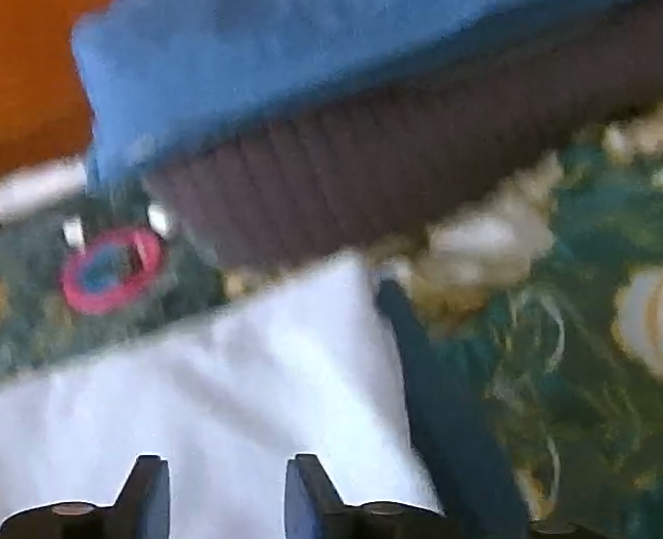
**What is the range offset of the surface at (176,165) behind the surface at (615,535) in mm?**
114 millimeters.

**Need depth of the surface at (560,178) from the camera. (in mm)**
441 millimeters.

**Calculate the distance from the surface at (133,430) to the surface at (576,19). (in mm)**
333 millimeters.

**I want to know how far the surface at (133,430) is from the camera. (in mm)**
242 millimeters.

